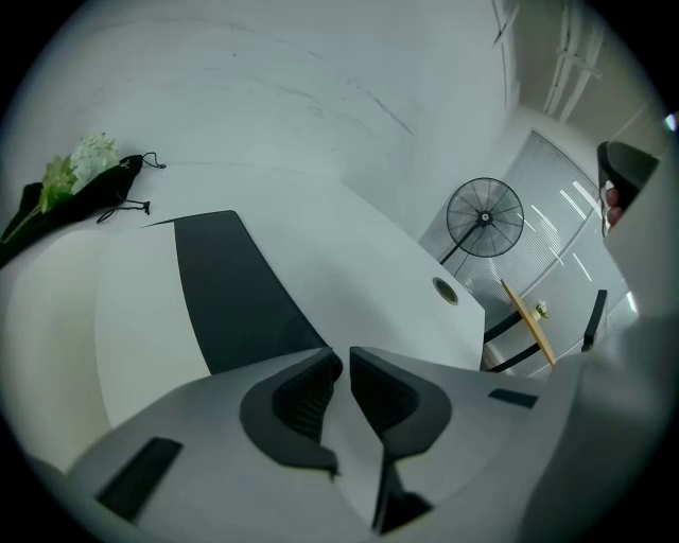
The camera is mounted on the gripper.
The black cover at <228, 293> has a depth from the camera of 119 millimetres.
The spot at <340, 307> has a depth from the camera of 156 millimetres.
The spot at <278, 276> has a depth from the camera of 150 millimetres.
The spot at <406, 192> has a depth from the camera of 884 millimetres.
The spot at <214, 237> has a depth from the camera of 144 millimetres.
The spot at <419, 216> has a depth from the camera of 1290 millimetres.
